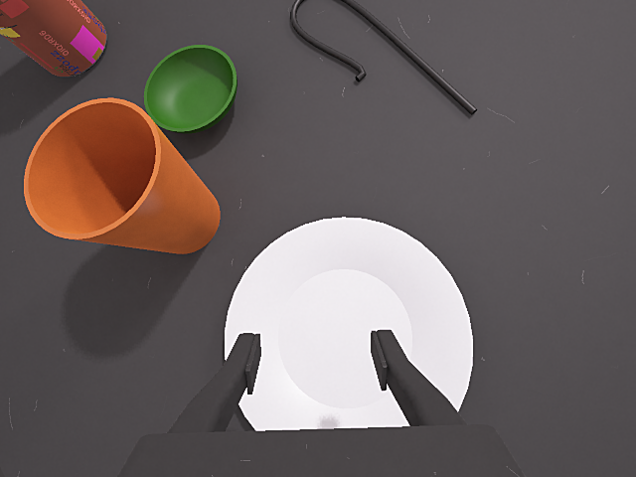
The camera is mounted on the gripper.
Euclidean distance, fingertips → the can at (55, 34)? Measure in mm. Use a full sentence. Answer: The can at (55, 34) is located 363 mm from the end effector's fingertips.
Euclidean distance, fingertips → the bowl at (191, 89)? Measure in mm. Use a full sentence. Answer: The bowl at (191, 89) is located 274 mm from the end effector's fingertips.
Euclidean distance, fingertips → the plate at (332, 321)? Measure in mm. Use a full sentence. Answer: The plate at (332, 321) is located 91 mm from the end effector's fingertips.
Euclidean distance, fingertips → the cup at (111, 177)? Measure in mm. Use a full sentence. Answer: The cup at (111, 177) is located 199 mm from the end effector's fingertips.
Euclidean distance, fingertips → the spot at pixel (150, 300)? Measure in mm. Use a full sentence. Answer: The spot at pixel (150, 300) is located 183 mm from the end effector's fingertips.
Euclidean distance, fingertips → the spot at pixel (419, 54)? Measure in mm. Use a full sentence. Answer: The spot at pixel (419, 54) is located 264 mm from the end effector's fingertips.
